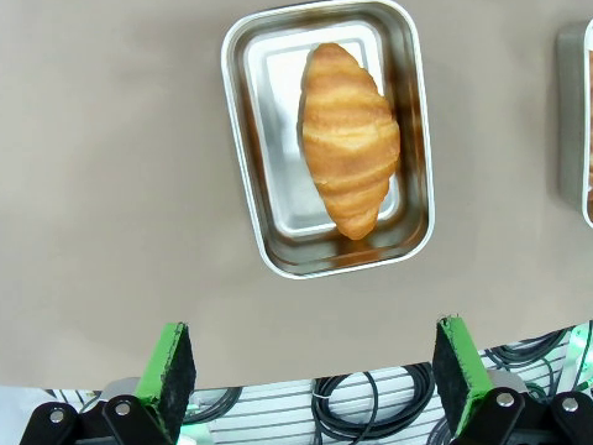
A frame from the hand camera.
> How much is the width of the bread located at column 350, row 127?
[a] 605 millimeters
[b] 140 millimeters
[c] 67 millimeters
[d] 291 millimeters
[c]
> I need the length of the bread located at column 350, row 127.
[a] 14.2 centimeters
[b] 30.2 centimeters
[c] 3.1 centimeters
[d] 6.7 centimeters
[a]
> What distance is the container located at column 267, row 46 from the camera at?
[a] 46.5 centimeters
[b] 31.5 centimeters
[b]
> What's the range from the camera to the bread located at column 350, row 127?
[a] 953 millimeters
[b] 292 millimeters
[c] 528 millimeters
[b]
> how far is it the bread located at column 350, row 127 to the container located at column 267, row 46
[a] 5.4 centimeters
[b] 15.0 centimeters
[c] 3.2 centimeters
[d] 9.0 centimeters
[d]
